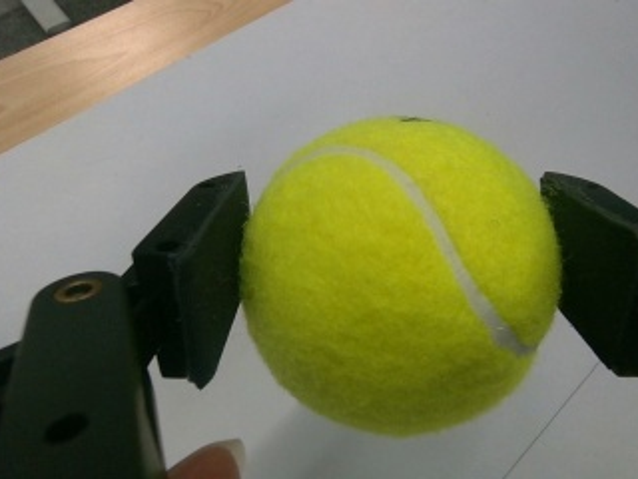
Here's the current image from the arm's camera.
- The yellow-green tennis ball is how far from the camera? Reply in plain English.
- Depth: 0.077 m.
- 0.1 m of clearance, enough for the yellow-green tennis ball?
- yes
